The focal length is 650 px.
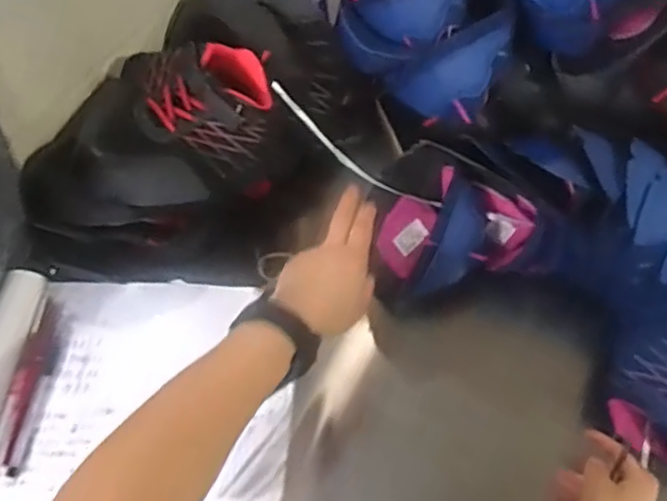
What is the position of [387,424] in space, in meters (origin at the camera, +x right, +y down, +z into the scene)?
(0.080, 0.254, 0.962)

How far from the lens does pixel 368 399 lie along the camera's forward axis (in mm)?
968

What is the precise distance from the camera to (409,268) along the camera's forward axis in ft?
2.152

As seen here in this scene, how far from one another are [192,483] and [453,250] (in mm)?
345

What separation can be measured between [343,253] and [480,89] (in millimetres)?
251

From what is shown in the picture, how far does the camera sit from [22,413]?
58.6cm

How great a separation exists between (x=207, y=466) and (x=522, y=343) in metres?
0.557

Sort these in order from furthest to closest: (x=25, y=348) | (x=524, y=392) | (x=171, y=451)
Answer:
(x=524, y=392)
(x=25, y=348)
(x=171, y=451)

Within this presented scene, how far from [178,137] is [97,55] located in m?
0.155

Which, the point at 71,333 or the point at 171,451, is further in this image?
the point at 71,333

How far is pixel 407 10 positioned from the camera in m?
0.659

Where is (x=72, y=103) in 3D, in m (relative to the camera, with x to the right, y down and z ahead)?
(-0.270, -0.154, 0.704)

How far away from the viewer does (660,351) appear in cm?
57.2

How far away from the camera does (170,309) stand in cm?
62.0

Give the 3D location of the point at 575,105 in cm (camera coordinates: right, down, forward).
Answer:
(28.5, -17.0, 74.0)

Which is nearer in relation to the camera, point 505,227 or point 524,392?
point 505,227

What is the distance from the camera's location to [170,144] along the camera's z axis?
62.4 cm

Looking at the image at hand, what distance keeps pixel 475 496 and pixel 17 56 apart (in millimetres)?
762

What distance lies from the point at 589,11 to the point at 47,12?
0.527 m

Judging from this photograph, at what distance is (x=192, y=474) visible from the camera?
0.403 m

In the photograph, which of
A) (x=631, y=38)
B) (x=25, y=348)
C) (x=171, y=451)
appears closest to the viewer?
(x=171, y=451)

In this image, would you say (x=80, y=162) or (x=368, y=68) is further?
(x=368, y=68)

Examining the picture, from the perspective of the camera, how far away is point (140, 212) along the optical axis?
2.075 ft
